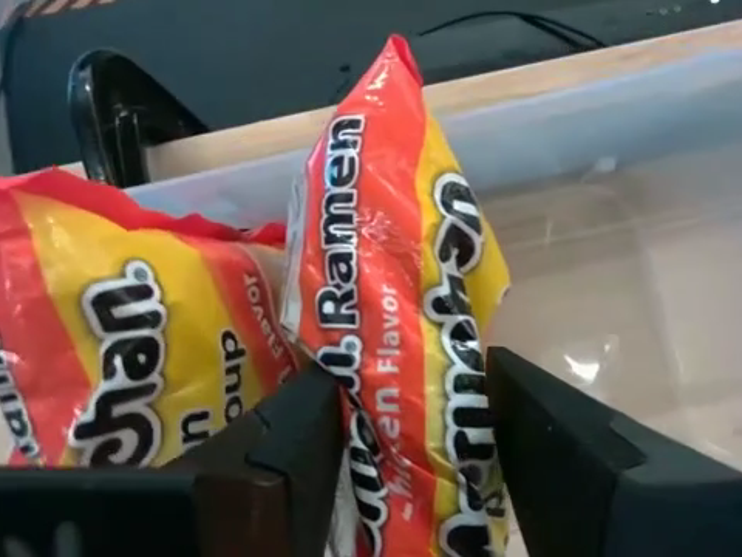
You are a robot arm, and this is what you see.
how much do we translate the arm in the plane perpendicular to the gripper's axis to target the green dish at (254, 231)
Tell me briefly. I can't find the green dish in this picture.
